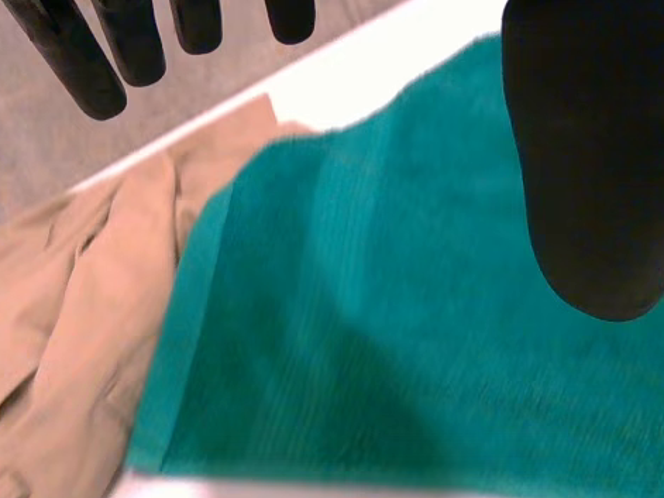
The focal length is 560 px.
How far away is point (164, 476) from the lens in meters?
0.26

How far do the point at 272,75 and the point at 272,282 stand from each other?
442 millimetres

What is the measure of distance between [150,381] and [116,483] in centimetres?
4.9

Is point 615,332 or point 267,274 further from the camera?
point 267,274

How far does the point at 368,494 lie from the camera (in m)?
0.22

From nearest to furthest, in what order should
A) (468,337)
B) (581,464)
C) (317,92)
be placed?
(581,464), (468,337), (317,92)

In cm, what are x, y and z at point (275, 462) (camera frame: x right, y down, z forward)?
(-2.5, 9.4, 24.7)

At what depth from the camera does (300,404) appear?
26.1 centimetres

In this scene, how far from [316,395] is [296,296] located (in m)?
0.06

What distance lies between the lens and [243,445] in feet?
0.84

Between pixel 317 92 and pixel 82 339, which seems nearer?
pixel 82 339

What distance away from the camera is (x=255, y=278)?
0.30 metres

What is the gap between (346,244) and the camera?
0.31 meters

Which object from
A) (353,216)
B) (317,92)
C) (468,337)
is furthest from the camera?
(317,92)

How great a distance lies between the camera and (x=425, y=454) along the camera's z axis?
0.23 m

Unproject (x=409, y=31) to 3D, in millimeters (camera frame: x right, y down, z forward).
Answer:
(84, -237, 601)

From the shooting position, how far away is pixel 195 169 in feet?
1.26

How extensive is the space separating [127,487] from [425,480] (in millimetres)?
142

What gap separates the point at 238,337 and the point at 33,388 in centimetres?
9.9

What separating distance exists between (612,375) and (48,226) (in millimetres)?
430

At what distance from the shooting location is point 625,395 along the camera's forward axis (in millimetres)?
215

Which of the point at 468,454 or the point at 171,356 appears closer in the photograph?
the point at 468,454

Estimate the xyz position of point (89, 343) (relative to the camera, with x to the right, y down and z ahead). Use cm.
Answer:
(-12.0, 4.7, 26.8)
